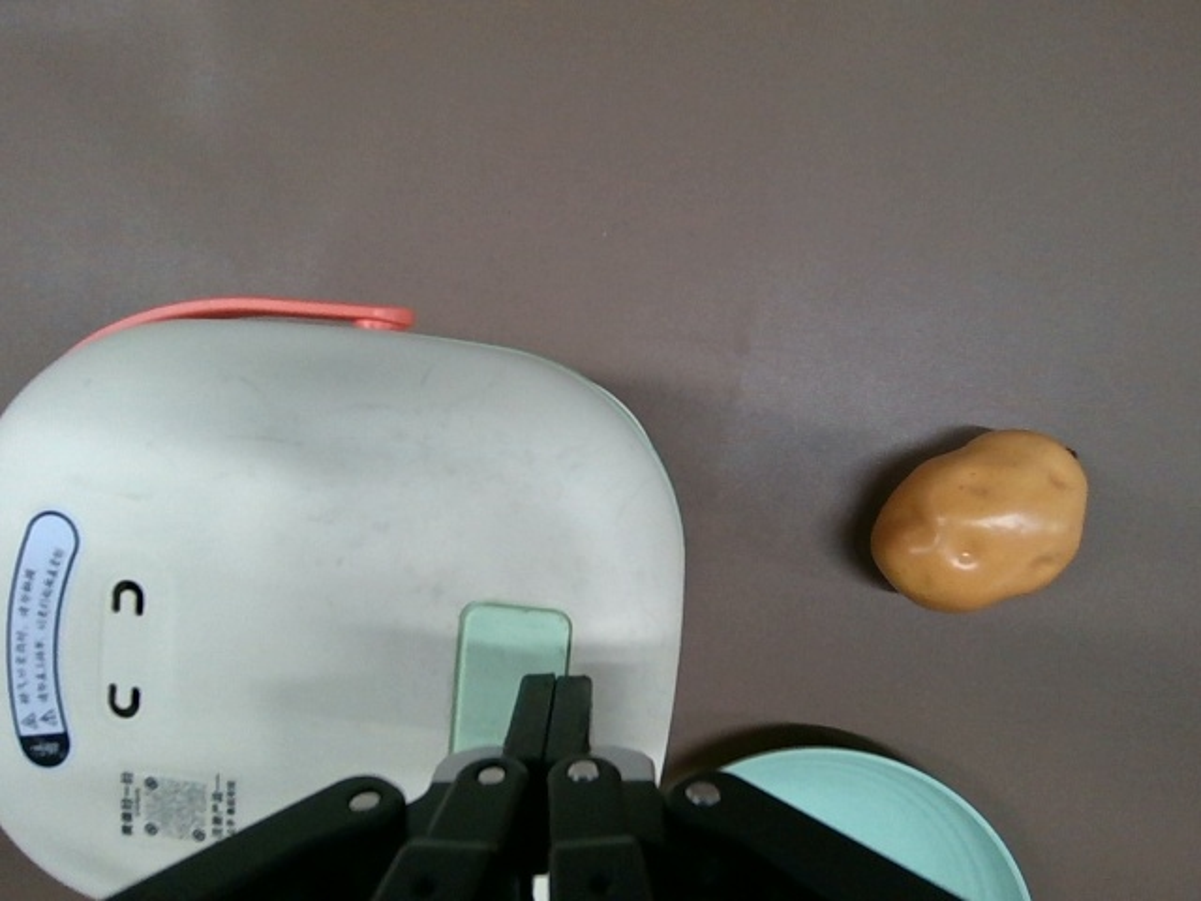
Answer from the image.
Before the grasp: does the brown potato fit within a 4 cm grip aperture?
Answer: No
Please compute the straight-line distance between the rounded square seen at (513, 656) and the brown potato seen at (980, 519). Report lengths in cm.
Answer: 21.1 cm
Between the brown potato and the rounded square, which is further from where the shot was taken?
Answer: The brown potato
